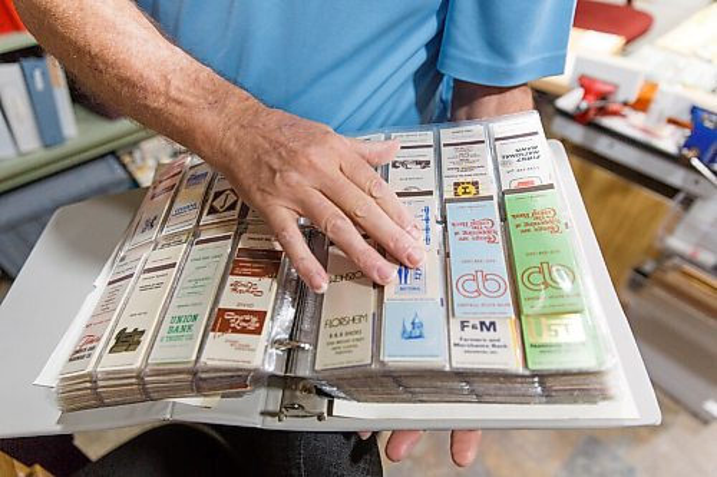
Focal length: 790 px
how about the open binder located at (364,335), is it farther than 40 inches from the camera
Return JSON. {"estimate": false}
How much distance separates the camera from point (475,191)? I need it in inches. Return JSON. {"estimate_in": 26.6}
What's the as-the-crow-flies distance from point (475,191) to the open binder located at (364,335)? I need it in inches. Return JSON. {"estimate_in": 6.7}
From the camera, how far is point (463,314)? I need it in inches. Return JSON. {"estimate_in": 23.2}
Find which of point (585,335) and point (248,231) lies farther from the camera. Return JSON. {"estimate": "point (248,231)"}
Point (248,231) to point (585,335), how far? I need it in inches. Return JSON. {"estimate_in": 11.4}
